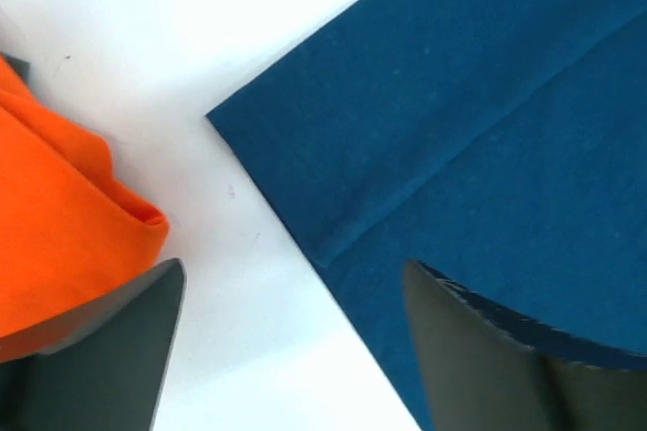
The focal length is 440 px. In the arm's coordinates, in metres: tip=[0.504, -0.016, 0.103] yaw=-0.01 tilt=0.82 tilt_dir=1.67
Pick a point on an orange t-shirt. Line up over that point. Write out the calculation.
Orange t-shirt: at (29, 234)
Spot straight below the gripper: (311, 241)
Gap right in the picture ≈ -0.111 m
Gap up in the picture ≈ 0.009 m
Picture right, in the arm's axes = (cos(yaw), sin(yaw)) = (cos(-0.01), sin(-0.01)) = (1.000, -0.010)
Picture up, in the arm's axes = (-sin(yaw), cos(yaw)) = (0.010, 1.000)
Move = gap right × picture right + gap up × picture up = -0.111 × (1.000, -0.010) + 0.009 × (0.010, 1.000) = (-0.111, 0.010) m
New position = tip + move = (0.504, -0.016) + (-0.111, 0.010) = (0.393, -0.006) m
Length of the move = √((-0.111)² + 0.010²) = 0.111 m
Lined up already (within 0.02 m)? 0.111 ≥ 0.02, so no
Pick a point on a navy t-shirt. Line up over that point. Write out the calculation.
Navy t-shirt: at (470, 136)
Spot straight below the gripper: (311, 241)
Gap right in the picture ≈ 0.079 m
Gap up in the picture ≈ 0.054 m
Picture right, in the arm's axes = (cos(yaw), sin(yaw)) = (cos(-0.01), sin(-0.01)) = (1.000, -0.010)
Picture up, in the arm's axes = (-sin(yaw), cos(yaw)) = (0.010, 1.000)
Move = gap right × picture right + gap up × picture up = 0.079 × (1.000, -0.010) + 0.054 × (0.010, 1.000) = (0.080, 0.053) m
New position = tip + move = (0.504, -0.016) + (0.080, 0.053) = (0.584, 0.037) m
Length of the move = √(0.080² + 0.053²) = 0.096 m
Lined up already (within 0.02 m)? 0.096 ≥ 0.02, so no
